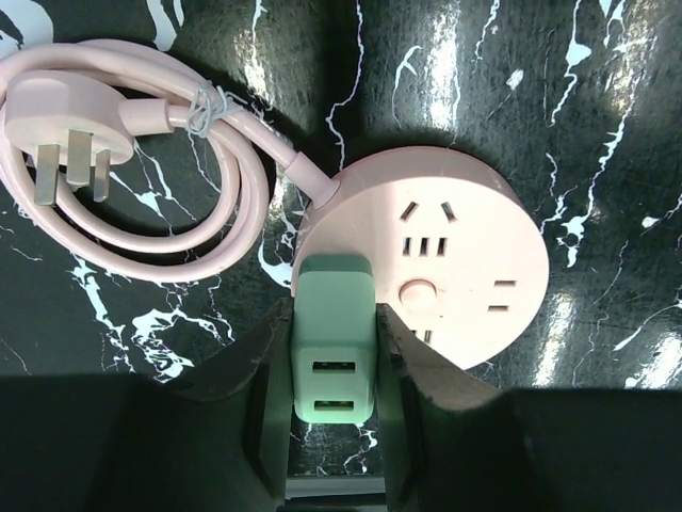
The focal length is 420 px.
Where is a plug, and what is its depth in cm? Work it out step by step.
Position in the image: (67, 120)
Edge pixels: (88, 77), (88, 185)
Size in the image = 185 − 77 = 108 px
True size ≈ 3.3 cm
Distance = focal length × true size / size in the image = 420 × 3.3 / 108 = 12.8 cm
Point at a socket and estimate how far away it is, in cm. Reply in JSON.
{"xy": [453, 248], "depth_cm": 14.9}
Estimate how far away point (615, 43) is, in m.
0.14
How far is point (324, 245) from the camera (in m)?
0.15
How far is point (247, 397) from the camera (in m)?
0.07
